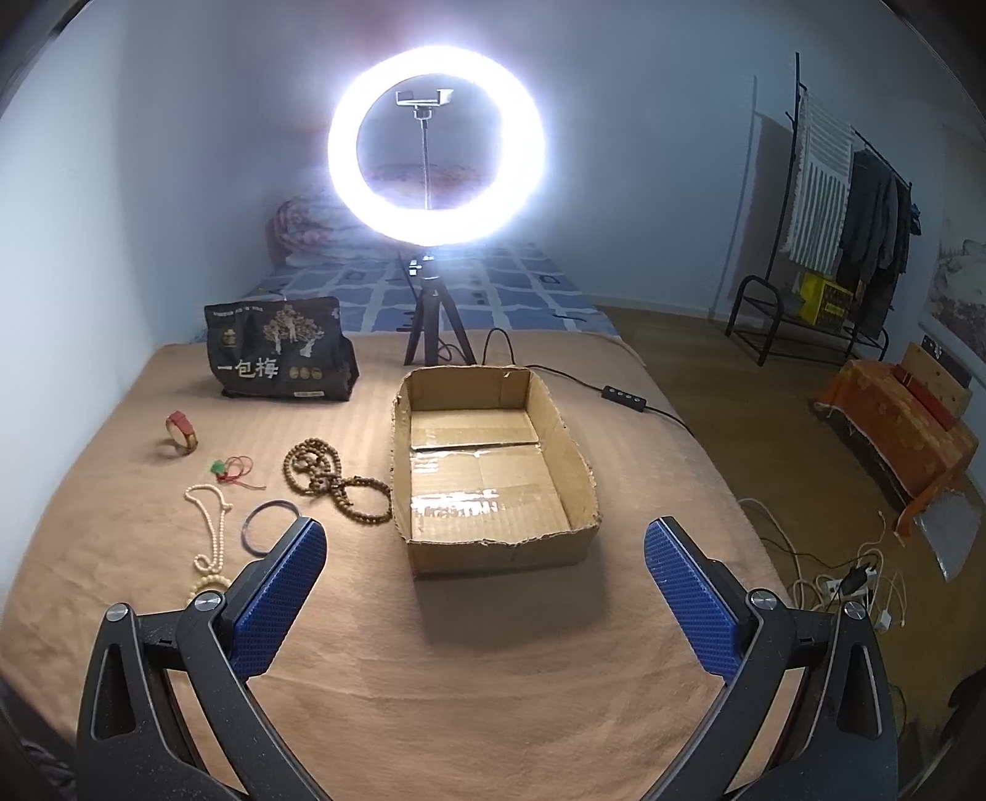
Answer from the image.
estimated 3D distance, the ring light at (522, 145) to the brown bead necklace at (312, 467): 43.4 centimetres.
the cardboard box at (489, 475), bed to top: 6.6 centimetres.
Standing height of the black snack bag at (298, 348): 13.5 centimetres.
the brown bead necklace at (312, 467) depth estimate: 39.3 centimetres.
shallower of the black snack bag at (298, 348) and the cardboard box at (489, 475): The cardboard box.
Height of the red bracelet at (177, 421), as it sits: 5.1 centimetres.
